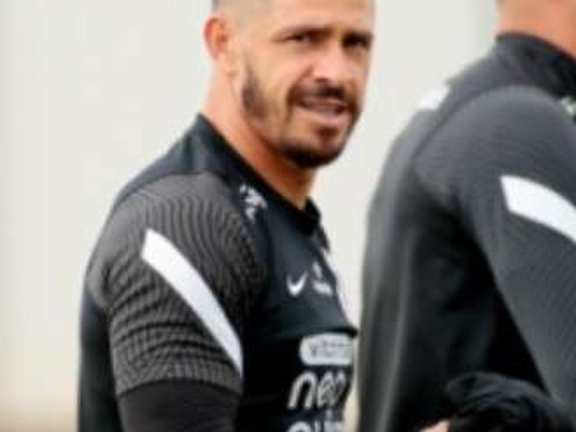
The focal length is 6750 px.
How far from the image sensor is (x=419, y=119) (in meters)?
14.4

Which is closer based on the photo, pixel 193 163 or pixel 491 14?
pixel 193 163

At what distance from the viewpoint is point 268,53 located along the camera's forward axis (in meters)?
11.7

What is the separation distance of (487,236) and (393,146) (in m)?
1.11

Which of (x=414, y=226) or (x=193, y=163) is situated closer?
(x=193, y=163)

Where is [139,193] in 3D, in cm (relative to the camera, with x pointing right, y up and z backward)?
(-25, 4, -1137)

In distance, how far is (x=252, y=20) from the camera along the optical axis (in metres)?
11.7

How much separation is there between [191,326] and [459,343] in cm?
304

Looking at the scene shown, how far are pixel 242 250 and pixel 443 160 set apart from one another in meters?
2.79

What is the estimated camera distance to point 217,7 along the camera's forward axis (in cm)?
1189

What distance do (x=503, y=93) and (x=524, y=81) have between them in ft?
1.55

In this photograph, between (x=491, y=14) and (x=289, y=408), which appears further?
(x=491, y=14)

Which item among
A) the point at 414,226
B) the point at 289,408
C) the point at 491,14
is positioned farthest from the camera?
the point at 491,14

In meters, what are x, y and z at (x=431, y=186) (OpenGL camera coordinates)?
(0.30, 0.06, -14.08)

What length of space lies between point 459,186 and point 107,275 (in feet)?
9.21

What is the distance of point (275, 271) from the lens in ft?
37.6

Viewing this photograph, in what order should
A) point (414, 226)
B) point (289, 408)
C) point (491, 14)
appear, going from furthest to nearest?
point (491, 14) > point (414, 226) > point (289, 408)

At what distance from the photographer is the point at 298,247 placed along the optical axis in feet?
38.2

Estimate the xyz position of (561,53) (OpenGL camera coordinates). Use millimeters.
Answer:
(599, 357, -14798)

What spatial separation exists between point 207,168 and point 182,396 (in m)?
0.74

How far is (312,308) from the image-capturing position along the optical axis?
37.9 ft

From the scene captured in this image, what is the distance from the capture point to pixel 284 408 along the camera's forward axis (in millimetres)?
11485

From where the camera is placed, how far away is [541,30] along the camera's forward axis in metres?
14.9
